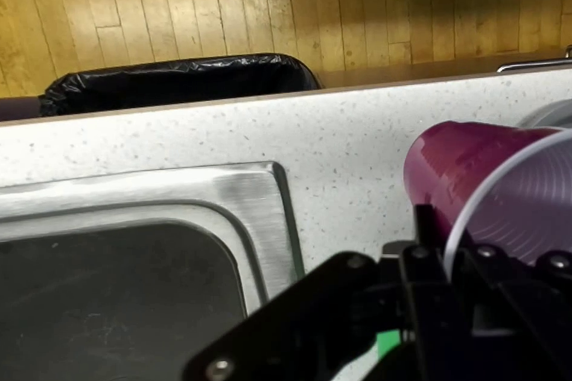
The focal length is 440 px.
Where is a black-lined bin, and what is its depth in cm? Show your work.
Location: (180, 86)
Endpoints: (39, 95), (308, 68)
Size in the image = sqrt((308 - 39)^2 + (95 - 68)^2) = 270 px
Physical size ≈ 37.4 cm
Depth = focal length * physical size / size in the image = 440 * 37.4 / 270 = 60.9 cm
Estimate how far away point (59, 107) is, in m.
0.612
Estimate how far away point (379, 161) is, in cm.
32.4
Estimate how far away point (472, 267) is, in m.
0.126
